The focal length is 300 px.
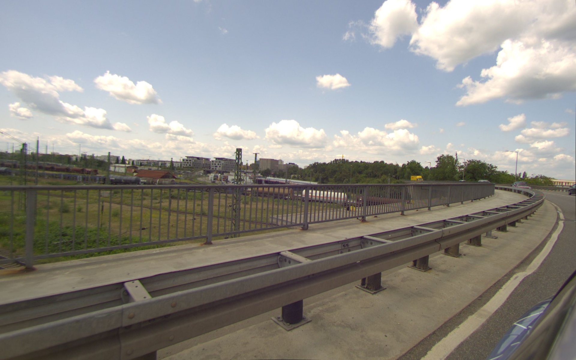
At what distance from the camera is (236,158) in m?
26.2

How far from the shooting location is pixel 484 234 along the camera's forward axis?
728 centimetres

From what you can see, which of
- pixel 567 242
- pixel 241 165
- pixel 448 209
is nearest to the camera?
pixel 567 242

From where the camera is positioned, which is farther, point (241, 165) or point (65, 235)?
point (65, 235)

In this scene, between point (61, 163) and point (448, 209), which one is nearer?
point (448, 209)

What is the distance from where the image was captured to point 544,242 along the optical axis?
7145 millimetres

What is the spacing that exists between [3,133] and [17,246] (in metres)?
27.8

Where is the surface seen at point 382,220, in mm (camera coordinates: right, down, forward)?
(2757, 1179, 8395)

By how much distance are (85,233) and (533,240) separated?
1564 inches

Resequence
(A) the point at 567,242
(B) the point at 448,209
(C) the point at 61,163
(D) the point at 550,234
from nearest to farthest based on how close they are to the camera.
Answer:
(A) the point at 567,242 < (D) the point at 550,234 < (B) the point at 448,209 < (C) the point at 61,163

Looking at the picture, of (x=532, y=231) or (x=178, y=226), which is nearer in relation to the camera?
(x=532, y=231)

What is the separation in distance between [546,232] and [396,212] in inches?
155

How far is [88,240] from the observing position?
104 feet

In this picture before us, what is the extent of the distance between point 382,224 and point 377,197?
3.98 ft

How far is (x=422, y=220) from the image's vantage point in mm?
8738

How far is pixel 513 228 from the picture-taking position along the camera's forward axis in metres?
8.50

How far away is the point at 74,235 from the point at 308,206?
3501 centimetres

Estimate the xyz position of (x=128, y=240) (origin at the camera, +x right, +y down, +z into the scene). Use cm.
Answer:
(-1710, 679, 3270)

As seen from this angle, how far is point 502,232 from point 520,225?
198 cm

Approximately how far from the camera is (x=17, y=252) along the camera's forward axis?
99.5 ft

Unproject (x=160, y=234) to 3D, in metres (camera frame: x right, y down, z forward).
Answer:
(-16.72, 7.56, 40.15)

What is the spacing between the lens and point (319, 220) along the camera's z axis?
274 inches

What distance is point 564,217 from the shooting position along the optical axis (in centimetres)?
1244
